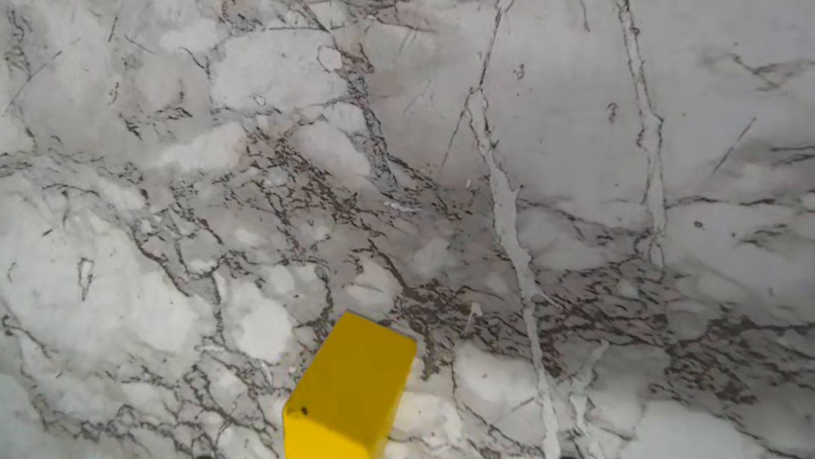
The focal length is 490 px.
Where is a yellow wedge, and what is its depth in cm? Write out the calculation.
Location: (347, 408)
Edge pixels: (291, 395), (391, 428)
Apparent size = sqrt((391 - 291)**2 + (428 - 395)**2) = 105 px
Real size ~ 3.2 cm
Depth = focal length * real size / apparent size = 490 * 3.2 / 105 = 14.9 cm
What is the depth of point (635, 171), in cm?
16.5
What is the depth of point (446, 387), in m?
0.167
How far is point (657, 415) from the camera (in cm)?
15.1
